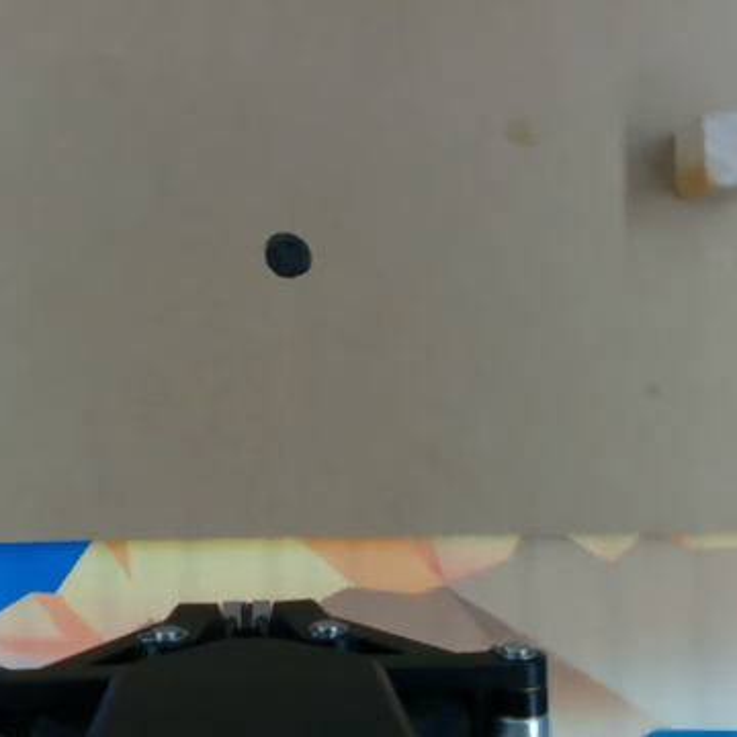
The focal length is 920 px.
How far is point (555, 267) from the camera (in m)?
0.44
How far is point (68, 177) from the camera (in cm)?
44.8
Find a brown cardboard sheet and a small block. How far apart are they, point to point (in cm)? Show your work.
Brown cardboard sheet: pixel (557, 357), depth ≈ 43.5 cm
Small block: pixel (725, 160), depth ≈ 40.3 cm
Offset across the image ≈ 10.5 cm
Depth offset = 43.5 − 40.3 = 3.2 cm
Total distance = √(offset across the image² + depth offset²) = √(10.5² + 3.2²) = 11.0 cm
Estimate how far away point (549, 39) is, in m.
0.44
